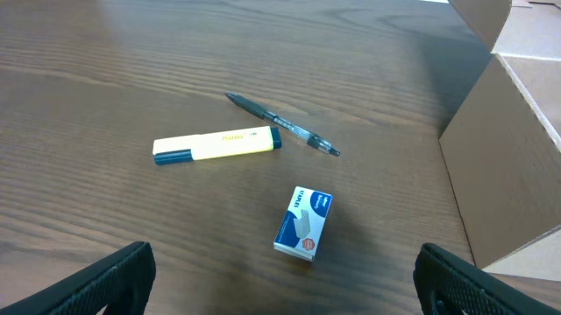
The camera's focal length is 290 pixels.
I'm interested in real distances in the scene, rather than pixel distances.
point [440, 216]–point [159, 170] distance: 25 cm
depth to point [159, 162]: 26 cm
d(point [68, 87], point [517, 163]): 43 cm
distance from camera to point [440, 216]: 24 cm
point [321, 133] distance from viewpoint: 29 cm
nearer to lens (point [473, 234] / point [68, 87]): Point [473, 234]
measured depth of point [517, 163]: 18 cm
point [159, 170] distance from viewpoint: 26 cm
